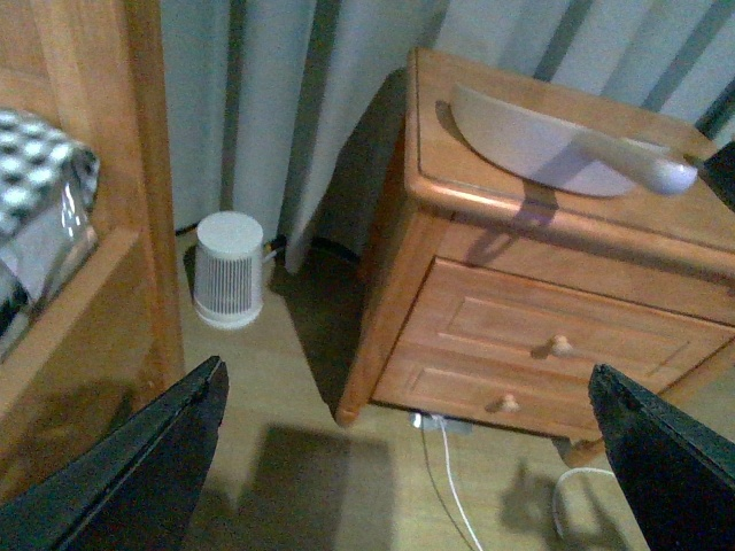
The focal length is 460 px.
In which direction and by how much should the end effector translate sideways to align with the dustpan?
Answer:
Best guess: 0.150 meters right.
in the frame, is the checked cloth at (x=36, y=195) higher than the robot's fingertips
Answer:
Yes.
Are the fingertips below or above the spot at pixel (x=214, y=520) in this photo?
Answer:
In the photo, the fingertips are above the spot at pixel (x=214, y=520).
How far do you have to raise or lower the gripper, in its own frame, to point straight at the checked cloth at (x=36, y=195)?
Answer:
You'd move 0.033 meters down.
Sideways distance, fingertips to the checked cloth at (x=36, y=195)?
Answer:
Should be 0.231 meters left.
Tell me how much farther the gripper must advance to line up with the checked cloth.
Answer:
0.217 meters.
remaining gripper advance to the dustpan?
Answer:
About 0.342 meters.
